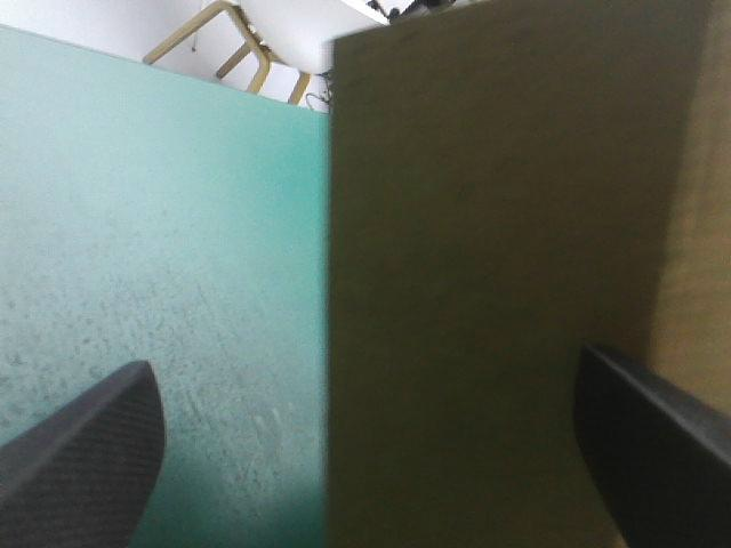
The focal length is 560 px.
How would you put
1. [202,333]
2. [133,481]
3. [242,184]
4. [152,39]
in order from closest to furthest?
[133,481]
[202,333]
[242,184]
[152,39]

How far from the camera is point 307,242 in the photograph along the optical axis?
28.10 inches

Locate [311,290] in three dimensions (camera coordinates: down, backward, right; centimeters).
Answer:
(5.2, -65.2, -5.8)

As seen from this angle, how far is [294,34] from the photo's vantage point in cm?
227.7

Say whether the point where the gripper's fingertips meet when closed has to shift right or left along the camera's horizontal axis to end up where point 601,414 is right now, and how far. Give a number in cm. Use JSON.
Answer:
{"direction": "right", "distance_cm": 4.4}

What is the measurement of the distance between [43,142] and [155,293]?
164mm

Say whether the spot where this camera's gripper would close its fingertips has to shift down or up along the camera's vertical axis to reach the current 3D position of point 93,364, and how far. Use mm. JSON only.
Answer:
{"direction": "down", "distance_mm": 52}

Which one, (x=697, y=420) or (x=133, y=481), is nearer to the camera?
(x=697, y=420)

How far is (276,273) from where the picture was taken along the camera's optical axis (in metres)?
0.62

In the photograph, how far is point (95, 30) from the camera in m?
2.05

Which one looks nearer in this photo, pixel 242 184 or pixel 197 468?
pixel 197 468

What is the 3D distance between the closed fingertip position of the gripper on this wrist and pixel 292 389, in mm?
428

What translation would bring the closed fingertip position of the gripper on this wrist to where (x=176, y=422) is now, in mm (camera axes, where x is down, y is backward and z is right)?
(99, -299, -138)

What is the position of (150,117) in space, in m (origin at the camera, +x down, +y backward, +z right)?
(-0.142, -0.627, -0.233)

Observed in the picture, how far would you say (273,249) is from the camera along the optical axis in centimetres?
64.7

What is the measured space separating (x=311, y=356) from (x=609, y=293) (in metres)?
0.48

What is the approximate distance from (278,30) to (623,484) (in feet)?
7.79

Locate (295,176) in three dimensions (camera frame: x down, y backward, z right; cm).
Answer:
(-9.8, -79.8, -9.3)

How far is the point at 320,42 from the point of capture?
2.31 metres

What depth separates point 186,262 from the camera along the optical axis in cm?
52.9

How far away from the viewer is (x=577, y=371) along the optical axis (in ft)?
0.39

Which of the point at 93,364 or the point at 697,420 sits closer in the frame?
the point at 697,420

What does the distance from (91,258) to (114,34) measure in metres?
1.99

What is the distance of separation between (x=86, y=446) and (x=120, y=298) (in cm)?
38.7

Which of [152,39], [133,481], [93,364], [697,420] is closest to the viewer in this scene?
[697,420]

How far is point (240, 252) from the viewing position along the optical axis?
598 millimetres

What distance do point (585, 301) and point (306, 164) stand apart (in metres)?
0.75
